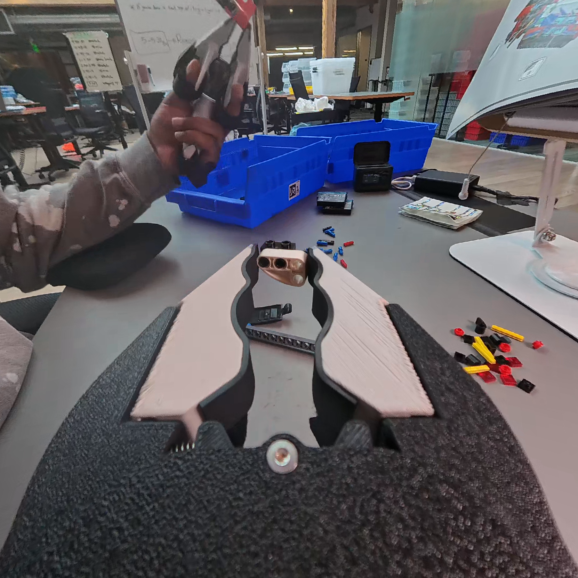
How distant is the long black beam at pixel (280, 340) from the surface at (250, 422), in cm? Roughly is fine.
Around 7 centimeters, point to point.
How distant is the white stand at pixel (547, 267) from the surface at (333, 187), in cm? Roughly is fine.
Around 42 centimeters, point to point.
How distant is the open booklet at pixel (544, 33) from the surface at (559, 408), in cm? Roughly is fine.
Around 31 centimeters, point to point.
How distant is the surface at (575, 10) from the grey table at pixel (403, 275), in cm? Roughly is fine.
Around 26 centimeters, point to point.
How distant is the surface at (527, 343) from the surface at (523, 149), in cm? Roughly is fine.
Around 494 centimeters, point to point.
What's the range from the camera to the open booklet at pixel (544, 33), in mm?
Estimated at 236 millimeters.
